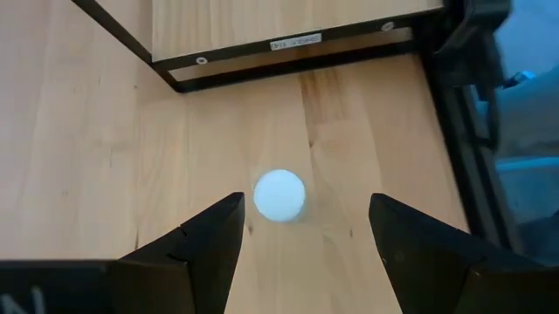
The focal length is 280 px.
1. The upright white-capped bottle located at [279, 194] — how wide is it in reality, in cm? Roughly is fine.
The real width of the upright white-capped bottle located at [279, 194] is roughly 3cm.
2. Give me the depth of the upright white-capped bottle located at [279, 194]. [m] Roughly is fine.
The z-distance from the camera to the upright white-capped bottle located at [279, 194] is 0.14m.
